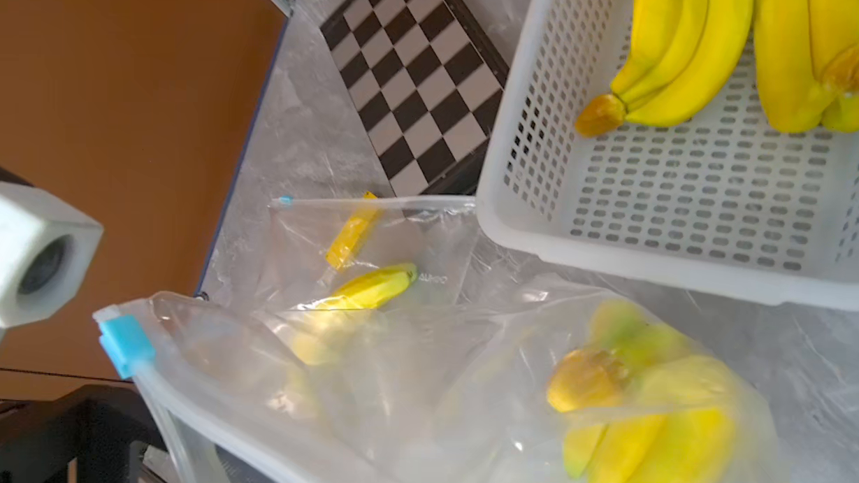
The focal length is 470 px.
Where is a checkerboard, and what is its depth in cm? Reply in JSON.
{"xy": [423, 68], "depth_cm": 51.6}
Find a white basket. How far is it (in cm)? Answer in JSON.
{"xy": [730, 207], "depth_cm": 37.1}
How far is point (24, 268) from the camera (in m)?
0.123
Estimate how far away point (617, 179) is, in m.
0.417
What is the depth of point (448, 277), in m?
0.490
